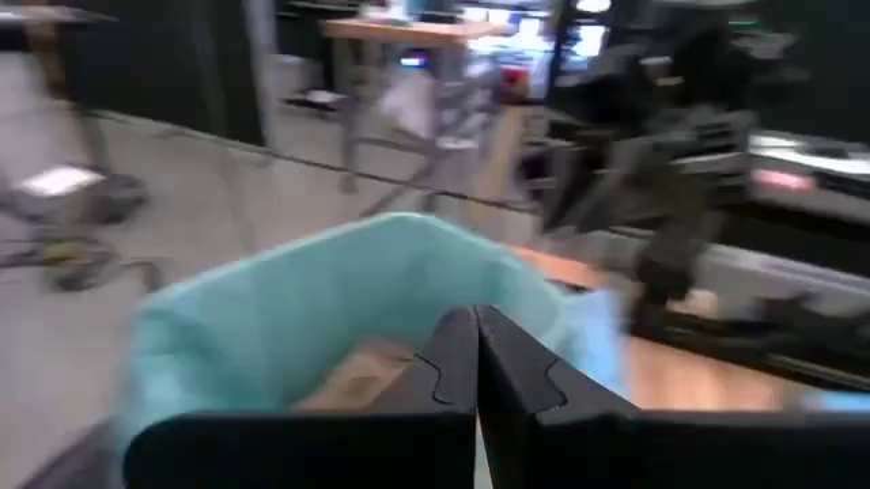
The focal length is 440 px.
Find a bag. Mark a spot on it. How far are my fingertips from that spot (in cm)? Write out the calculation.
Where the fingertips would meet: pixel (479, 326), depth ≈ 11.0 cm
Bag: pixel (314, 299), depth ≈ 32.8 cm
Forward = object depth - fingertip depth = 32.8 - 11.0 = 21.8 cm
Right of the fingertips ≈ -10.2 cm
Down from the fingertips ≈ 1.8 cm
Total distance = √(forward² + right² + down²) = √(21.8² + (-10.2)² + 1.8²) = 24.1 cm
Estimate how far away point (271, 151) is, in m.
3.32
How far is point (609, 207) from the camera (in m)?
0.31
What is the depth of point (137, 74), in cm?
322.3
